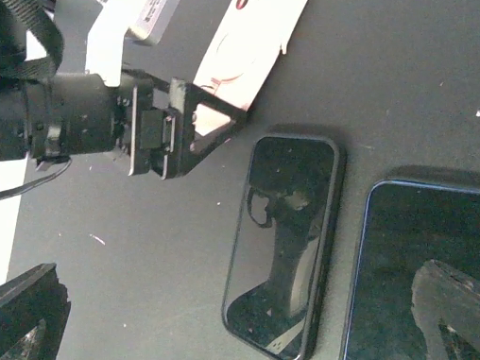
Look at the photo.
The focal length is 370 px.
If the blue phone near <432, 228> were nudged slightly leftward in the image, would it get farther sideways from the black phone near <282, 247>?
no
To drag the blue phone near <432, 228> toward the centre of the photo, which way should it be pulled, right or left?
left
